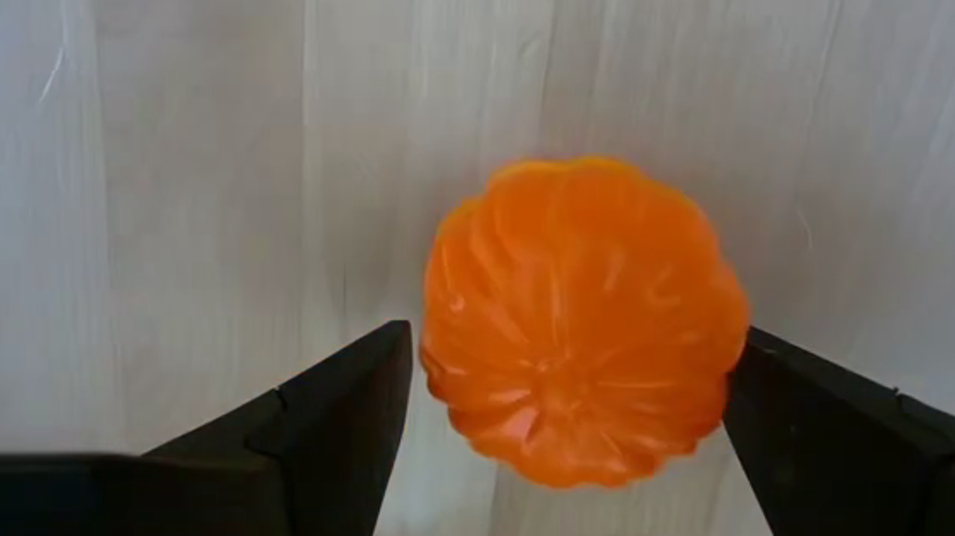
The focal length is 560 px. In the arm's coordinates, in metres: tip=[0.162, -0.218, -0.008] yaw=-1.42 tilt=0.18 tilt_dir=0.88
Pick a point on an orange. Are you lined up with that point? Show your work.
Orange: at (586, 303)
Going straight down, the gripper lands at: (545, 343)
Offset right in the image: about 0.007 m
Offset up in the image: about 0.016 m
Image right, in the arm's axes = (cos(yaw), sin(yaw)) = (cos(-1.42), sin(-1.42)) = (0.150, -0.989)
Image up, in the arm's axes = (-sin(yaw), cos(yaw)) = (0.989, 0.150)
Move = offset right * image right + offset up * image up = 0.007 * (0.150, -0.989) + 0.016 * (0.989, 0.150) = (0.017, -0.005) m
Goal = tip + move = (0.162, -0.218) + (0.017, -0.005) = (0.179, -0.223) m
Distance to move = sqrt(0.017^2 + (-0.005)^2) = 0.018 m
Lined up (within 0.02 m)? 0.018 < 0.02, so yes
